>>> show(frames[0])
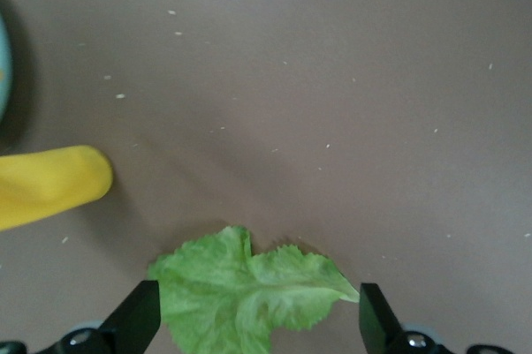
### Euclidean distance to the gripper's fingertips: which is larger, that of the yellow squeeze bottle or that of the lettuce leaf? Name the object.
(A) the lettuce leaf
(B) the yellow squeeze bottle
B

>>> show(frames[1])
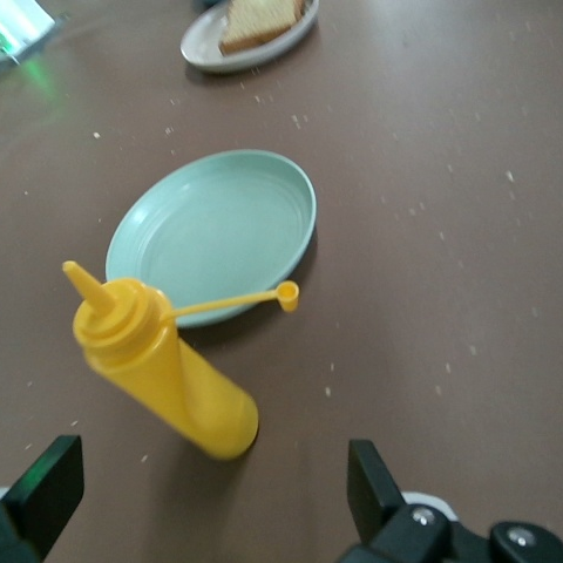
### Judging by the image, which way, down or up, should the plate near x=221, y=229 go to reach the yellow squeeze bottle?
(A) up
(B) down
B

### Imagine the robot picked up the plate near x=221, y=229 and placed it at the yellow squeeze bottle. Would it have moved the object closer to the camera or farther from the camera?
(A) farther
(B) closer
B

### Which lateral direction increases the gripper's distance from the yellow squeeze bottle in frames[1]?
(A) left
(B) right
B

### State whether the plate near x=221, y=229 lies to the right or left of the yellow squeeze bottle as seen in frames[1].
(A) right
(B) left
A

